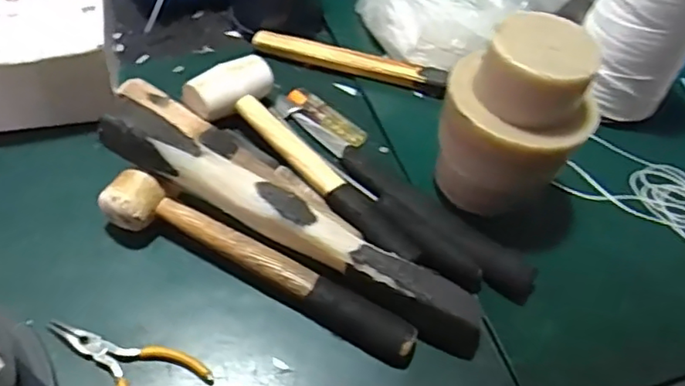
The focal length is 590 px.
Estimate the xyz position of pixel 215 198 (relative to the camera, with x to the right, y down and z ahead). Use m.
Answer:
(-0.096, 0.004, 0.440)

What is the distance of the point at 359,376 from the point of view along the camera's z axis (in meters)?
0.427

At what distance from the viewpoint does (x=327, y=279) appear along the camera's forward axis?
44.0 centimetres

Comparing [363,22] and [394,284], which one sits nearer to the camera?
[394,284]

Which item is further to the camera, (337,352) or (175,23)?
(175,23)

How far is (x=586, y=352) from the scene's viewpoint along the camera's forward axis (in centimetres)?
44.3

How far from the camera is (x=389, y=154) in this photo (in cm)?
56.3

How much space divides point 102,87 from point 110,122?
94mm

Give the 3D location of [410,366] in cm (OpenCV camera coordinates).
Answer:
(5.0, 12.8, 43.7)

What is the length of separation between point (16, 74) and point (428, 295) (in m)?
0.385

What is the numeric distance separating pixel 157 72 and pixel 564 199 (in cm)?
42.0

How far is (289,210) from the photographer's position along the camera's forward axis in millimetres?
435

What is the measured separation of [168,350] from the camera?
405 mm

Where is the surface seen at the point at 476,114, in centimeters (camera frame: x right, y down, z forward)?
(10.0, -5.9, 45.5)

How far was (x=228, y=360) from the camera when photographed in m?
0.418

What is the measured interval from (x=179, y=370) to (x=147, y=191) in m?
0.140

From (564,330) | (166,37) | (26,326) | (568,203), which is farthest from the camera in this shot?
(166,37)

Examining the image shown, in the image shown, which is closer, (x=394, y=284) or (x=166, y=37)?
(x=394, y=284)

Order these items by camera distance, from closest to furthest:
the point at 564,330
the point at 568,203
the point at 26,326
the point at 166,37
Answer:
the point at 26,326, the point at 564,330, the point at 568,203, the point at 166,37

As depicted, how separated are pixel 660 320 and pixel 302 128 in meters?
0.336

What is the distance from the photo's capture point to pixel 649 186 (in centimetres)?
57.3

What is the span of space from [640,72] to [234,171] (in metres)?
0.399

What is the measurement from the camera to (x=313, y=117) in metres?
0.572
